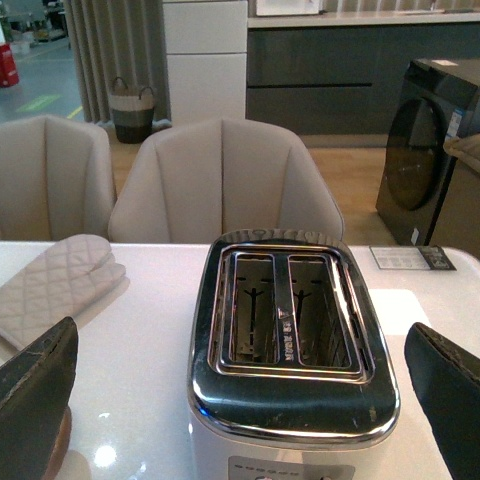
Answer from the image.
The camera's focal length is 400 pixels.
In the gripper's own frame, what is the left/right and up/down move toward the toaster located at (293, 394)? Answer in inches. Reply in plain English.
Answer: Adjust 2.0 in right and 6.0 in down.
How far is the toaster located at (293, 394) in front of your fingers, counting only the direction they point? Answer in inches. Reply in plain English.
Answer: Approximately 4.2 in.
